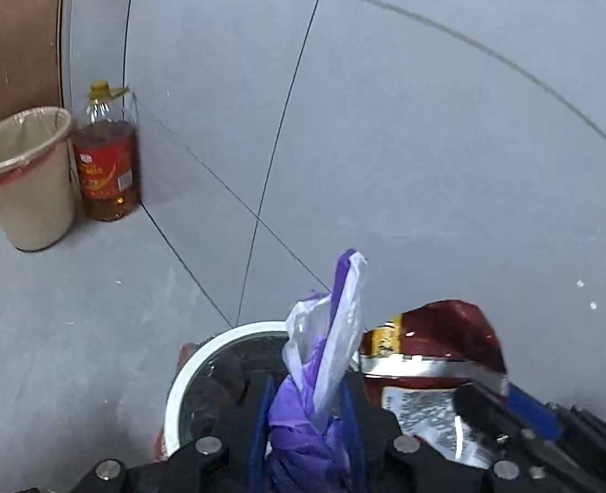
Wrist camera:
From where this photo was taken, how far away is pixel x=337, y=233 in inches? 13.7
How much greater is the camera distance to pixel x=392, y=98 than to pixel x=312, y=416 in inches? 6.1
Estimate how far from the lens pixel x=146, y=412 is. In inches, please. 19.1
